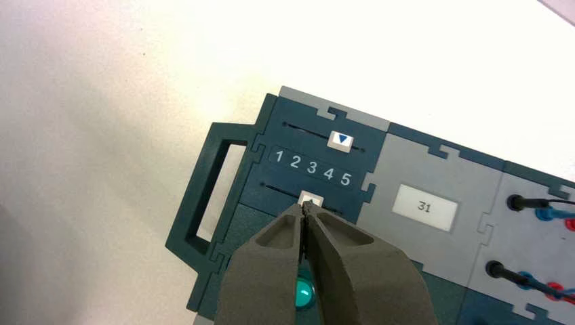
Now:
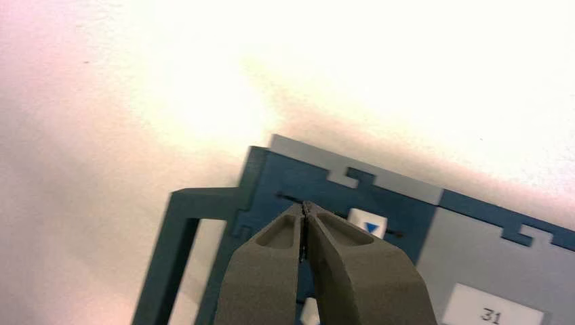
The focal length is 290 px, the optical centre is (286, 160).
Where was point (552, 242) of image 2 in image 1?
[459, 156]
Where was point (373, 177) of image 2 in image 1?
[345, 113]
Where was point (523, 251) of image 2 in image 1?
[441, 162]
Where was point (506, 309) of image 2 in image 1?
[433, 201]
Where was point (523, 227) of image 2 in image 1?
[441, 146]
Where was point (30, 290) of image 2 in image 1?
[82, 225]
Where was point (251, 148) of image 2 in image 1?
[267, 94]
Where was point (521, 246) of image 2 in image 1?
[440, 158]
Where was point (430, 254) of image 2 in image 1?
[382, 164]
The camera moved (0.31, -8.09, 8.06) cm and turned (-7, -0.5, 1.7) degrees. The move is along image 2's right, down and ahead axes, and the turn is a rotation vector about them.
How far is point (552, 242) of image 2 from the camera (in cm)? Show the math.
In image 1: (459, 156)
Lens distortion: small
Corrected for the turn = (459, 156) rotated by (7, 0.5, -1.7) degrees = (464, 115)
Parallax in y = 115 - 242 = -127 px
Pixels from centre = 115 - 160 = -45 px
Depth = (focal length × move down - pixels from centre × move ahead) / parallax = (290 × (-8.09) - (-45) × 8.06) / (-127) = (-2346.1 - (-362.7)) / (-127) = -1983.4 / (-127) = 15.6 cm
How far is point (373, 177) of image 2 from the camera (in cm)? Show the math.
In image 1: (345, 113)
Lens distortion: small
Corrected for the turn = (345, 113) rotated by (7, 0.5, -1.7) degrees = (347, 74)
Parallax in y = 74 - 177 = -103 px
Pixels from centre = 74 - 160 = -86 px
Depth = (focal length × move down - pixels from centre × move ahead) / parallax = (290 × (-8.09) - (-86) × 8.06) / (-103) = (-2346.1 - (-693.16)) / (-103) = -1652.94 / (-103) = 16.0 cm
